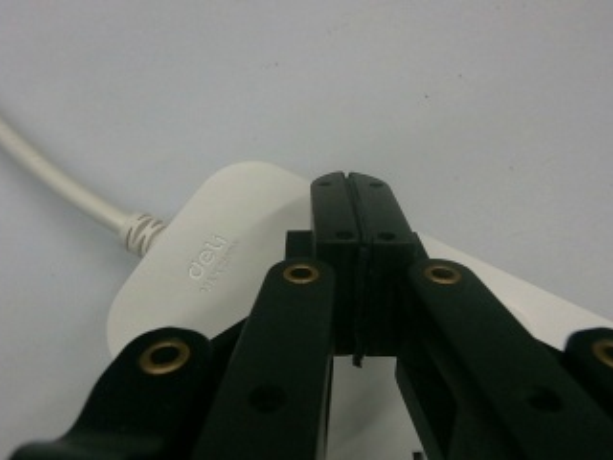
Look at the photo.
Depth-wise, the strip at x=196, y=267 or point x=376, y=355: which comes first? Answer in a sentence.
Answer:
Of the strip at x=196, y=267 and point x=376, y=355, the camera is closer to point x=376, y=355.
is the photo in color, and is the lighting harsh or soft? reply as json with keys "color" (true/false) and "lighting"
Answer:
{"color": true, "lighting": "soft"}
What's the distance between the strip at x=196, y=267 and point x=79, y=340? I need it in cm. Answer in a sentence.
Answer:
Point x=79, y=340 lies at a distance from the strip at x=196, y=267 of about 5 centimetres.
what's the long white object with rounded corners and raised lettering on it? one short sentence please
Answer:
it looks like a deli-branded power strip.
How long would a straight line from point x=590, y=188 to point x=376, y=355 be? I need it in cm. Answer in a sentence.
Answer:
Point x=376, y=355 lies at a distance from point x=590, y=188 of about 12 centimetres.
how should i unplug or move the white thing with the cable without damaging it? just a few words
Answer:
hold the body, don't yank the cable
